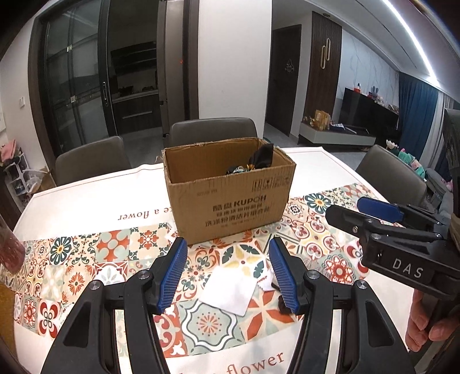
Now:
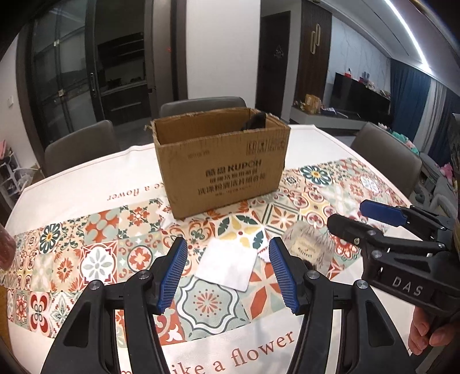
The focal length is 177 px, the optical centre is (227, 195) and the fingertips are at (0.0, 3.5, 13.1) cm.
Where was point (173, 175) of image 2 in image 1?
[182, 210]
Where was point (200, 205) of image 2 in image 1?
[206, 234]
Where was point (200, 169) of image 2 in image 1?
[207, 205]
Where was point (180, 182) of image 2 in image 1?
[188, 215]
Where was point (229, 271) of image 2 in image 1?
[230, 297]
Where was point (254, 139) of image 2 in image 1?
[260, 177]
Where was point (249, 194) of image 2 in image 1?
[253, 225]
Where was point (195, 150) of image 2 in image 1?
[203, 188]
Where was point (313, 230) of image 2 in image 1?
[311, 262]
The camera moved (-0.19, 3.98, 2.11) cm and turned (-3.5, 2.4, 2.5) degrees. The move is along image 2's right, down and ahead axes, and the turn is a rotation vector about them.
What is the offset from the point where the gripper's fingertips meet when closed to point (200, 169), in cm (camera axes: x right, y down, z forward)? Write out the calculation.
In image 1: (207, 205)
Lens distortion: small
Without the rotation = (207, 205) rotated by (3.5, -2.4, -2.5) degrees = (200, 195)
Disparity in y = 195 - 169 = 26 px
Pixels from centre = 195 - 195 = 0 px
Depth = (focal length * move down - pixels from centre * move ahead) / disparity = (177 * 3.98 - 0 * 2.11) / 26 = (704.46 - 0) / 26 = 704.46 / 26 = 27.1 cm
Right of the camera ≈ -4.3 cm
Down from the camera ≈ -4.1 cm
Offset = (right, down, depth) - fingertips = (-4.3, -4.1, 27.1) - (0.0, 3.5, 13.1) = (-4.3, -7.6, 14.0) cm
Between the fingers? no
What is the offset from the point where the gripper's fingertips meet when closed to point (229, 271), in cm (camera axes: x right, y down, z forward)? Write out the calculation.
In image 1: (230, 297)
Lens distortion: too large to triangulate
Depth by eye ≈ 25.0 cm
Right of the camera ≈ 0.2 cm
Down from the camera ≈ 11.4 cm
Offset = (right, down, depth) - fingertips = (0.2, 11.4, 25.0) - (0.0, 3.5, 13.1) = (0.2, 7.9, 11.9) cm
Between the fingers? no
